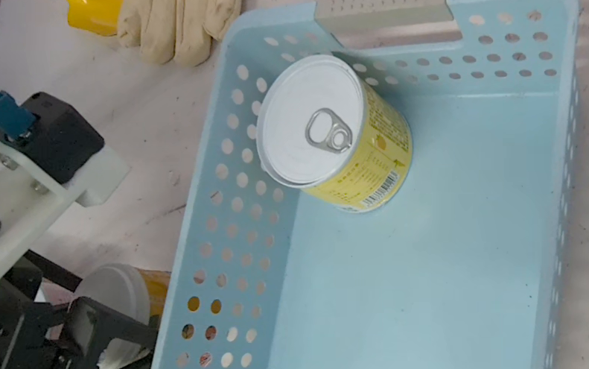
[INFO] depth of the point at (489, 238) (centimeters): 27.8
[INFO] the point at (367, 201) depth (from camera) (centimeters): 32.2
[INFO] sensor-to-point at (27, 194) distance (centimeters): 31.8
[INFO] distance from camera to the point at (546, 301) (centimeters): 17.6
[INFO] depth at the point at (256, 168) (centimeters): 34.7
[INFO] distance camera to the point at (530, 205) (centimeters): 26.8
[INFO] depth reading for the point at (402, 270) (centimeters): 31.0
